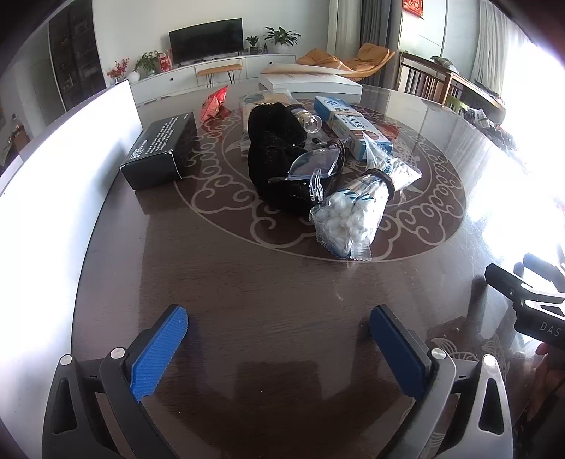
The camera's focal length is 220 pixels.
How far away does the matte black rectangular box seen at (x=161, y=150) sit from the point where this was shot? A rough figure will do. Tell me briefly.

Roughly 160 mm.

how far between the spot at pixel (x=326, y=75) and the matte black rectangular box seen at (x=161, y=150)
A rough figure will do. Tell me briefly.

The distance is about 462 mm.

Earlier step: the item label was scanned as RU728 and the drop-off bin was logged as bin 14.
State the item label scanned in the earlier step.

RU728

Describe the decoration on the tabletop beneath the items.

It has a round panel with pale, curling scrollwork lines.

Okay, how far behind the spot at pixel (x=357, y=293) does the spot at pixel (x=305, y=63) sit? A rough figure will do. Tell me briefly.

Around 1381 mm, I think.

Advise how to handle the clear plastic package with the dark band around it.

Grip it gently around the middle.

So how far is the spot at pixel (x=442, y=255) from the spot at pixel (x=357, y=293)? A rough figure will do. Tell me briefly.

~87 mm

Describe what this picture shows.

A gripper reaches over a dark, glossy table holding a black box, a blue and white box, a clear plastic package and other small items, with a living room behind.

